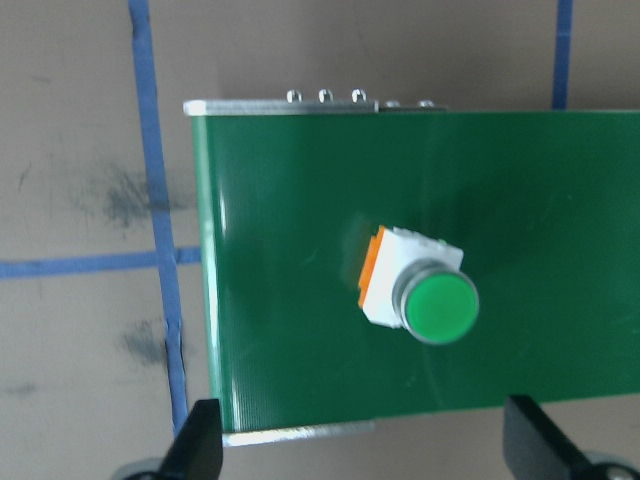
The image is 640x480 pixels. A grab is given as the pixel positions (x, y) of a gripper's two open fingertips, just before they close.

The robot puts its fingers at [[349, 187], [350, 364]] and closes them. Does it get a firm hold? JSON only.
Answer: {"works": false, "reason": "slips"}

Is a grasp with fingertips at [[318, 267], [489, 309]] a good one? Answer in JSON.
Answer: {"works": true}

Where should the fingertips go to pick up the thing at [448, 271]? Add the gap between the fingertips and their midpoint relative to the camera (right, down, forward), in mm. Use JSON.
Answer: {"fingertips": [[368, 351], [460, 213]], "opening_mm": 74, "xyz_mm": [39, 21, 207]}

